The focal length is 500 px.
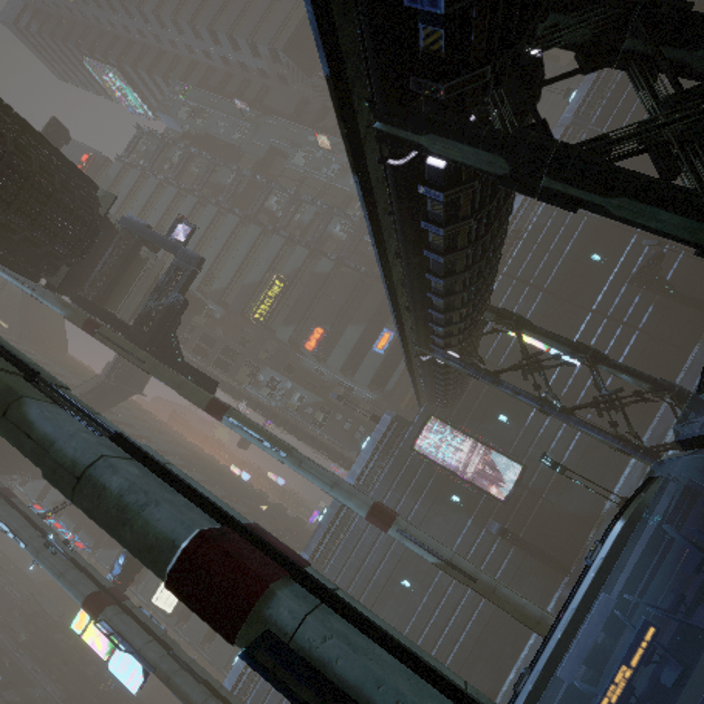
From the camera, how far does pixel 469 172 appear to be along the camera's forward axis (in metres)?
9.47

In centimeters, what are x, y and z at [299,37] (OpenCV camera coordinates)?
(-616, -3439, 5606)

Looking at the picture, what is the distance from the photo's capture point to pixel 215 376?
50902 mm

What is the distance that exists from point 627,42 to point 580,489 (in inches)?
1096

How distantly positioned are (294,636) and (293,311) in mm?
43808

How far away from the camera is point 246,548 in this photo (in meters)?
6.19

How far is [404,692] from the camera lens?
5041 millimetres

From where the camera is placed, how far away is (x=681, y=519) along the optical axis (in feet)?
67.4

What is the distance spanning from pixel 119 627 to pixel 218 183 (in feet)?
162

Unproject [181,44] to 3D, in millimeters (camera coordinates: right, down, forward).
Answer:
(-22322, -39640, 63985)

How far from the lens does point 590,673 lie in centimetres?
2012

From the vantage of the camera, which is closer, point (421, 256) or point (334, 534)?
point (421, 256)

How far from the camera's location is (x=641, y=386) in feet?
66.3

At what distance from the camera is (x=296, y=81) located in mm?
58767

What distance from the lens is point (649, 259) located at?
30800mm

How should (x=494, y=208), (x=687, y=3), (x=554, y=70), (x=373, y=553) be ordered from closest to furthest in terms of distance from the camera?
1. (x=687, y=3)
2. (x=494, y=208)
3. (x=373, y=553)
4. (x=554, y=70)

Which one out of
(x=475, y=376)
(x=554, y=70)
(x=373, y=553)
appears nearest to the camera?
(x=475, y=376)

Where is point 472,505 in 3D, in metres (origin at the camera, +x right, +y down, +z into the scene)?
(7.43, 9.77, 31.93)

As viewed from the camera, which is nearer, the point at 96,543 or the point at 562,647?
the point at 562,647

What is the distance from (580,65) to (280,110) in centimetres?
5848

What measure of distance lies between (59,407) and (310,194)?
51056 millimetres

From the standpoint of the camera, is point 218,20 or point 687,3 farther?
point 218,20

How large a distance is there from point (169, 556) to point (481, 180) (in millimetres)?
8313
